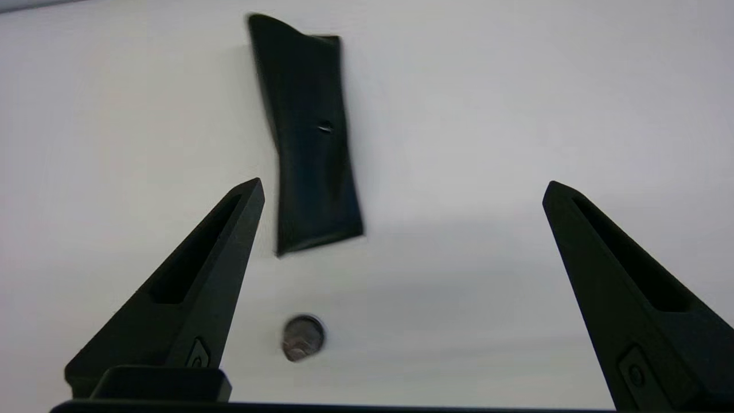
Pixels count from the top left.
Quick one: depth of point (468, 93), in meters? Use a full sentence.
The z-distance from the camera to point (468, 93) is 0.305 meters.
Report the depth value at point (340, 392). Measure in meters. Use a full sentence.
From the viewpoint of this photo, point (340, 392) is 0.295 meters away.
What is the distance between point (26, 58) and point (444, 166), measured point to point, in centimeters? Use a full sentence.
Point (26, 58) and point (444, 166) are 37.6 centimeters apart.
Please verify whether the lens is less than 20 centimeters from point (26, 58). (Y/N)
N
